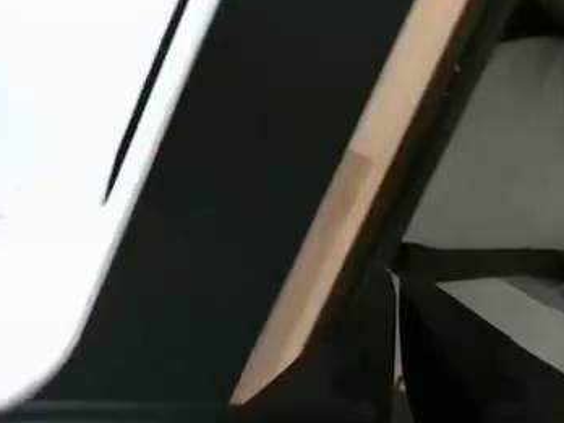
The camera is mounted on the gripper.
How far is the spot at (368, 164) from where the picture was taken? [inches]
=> 8in
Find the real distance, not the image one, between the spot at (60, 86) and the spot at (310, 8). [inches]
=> 3in
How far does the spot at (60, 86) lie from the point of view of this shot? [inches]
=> 6in
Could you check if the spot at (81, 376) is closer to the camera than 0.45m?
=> yes
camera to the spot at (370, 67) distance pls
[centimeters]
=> 19cm
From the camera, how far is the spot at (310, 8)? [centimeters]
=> 18cm
